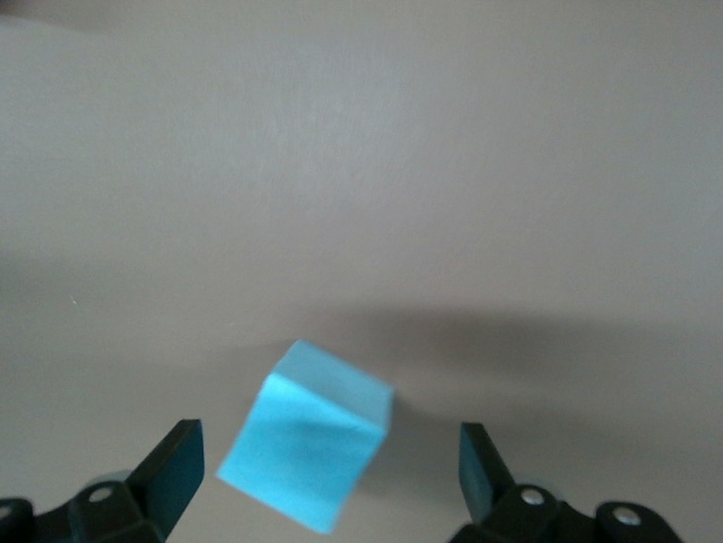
<question>How far apart sideways are the gripper tips and the block @ [314, 429], and in what direction?</question>
<answer>Left: 1.2 cm</answer>
<question>Range to the block @ [314, 429]?</question>
<answer>20.5 cm</answer>
